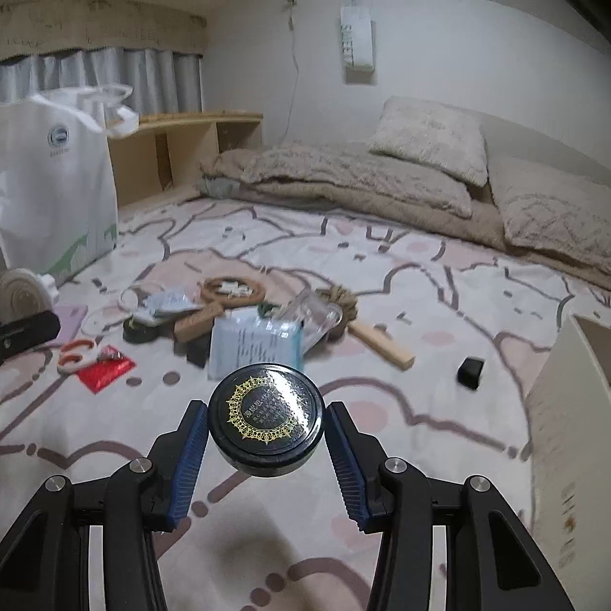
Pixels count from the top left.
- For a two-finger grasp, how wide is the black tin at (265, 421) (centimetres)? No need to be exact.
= 4
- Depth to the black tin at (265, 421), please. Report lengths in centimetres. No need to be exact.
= 11
